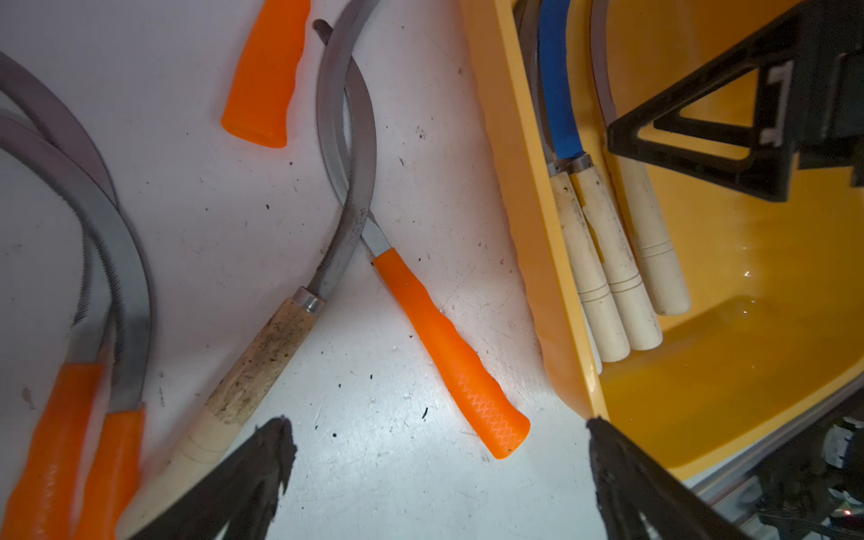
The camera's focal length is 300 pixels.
Input: Moving the center of a region of interest from the soiled wooden handle at (262, 360) over to the bright orange plastic handle at (449, 350), is the horizontal move to the right or left?
Output: right
Input: After a 90-degree counterclockwise rotation of the image, is the soiled wooden handle at (262, 360) positioned below or above the bright orange plastic handle at (449, 350)?
Output: below
